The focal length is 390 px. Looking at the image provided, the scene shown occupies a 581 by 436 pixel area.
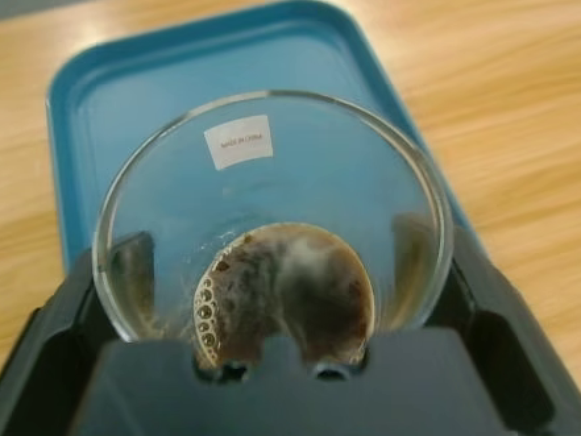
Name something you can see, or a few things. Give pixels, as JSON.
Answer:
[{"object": "small clear glass", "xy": [273, 199]}, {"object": "dark coffee", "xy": [291, 298]}]

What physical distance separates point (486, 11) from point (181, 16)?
0.607 ft

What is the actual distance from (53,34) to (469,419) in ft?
0.963

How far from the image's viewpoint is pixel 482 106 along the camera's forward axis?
0.715ft

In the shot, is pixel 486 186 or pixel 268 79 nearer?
pixel 486 186

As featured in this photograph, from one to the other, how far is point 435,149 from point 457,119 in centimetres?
2.4

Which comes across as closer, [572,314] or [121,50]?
[572,314]

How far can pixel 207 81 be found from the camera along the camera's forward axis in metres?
0.226

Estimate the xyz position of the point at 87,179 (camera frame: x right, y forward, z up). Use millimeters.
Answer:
(-102, 196, 19)

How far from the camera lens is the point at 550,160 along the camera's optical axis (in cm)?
20.2

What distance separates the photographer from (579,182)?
0.643 ft

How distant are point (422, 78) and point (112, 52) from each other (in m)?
0.173

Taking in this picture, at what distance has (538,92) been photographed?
0.222 m

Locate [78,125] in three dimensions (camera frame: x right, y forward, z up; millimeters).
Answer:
(-114, 211, 49)

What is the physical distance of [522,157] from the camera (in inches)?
7.97

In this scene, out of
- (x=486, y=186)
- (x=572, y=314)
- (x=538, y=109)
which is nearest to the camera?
(x=572, y=314)

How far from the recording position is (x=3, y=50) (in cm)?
23.9

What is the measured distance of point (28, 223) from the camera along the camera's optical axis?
0.609ft
